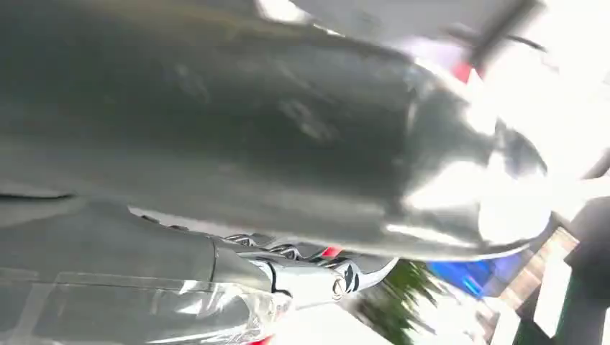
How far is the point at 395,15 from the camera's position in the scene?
1.06 metres
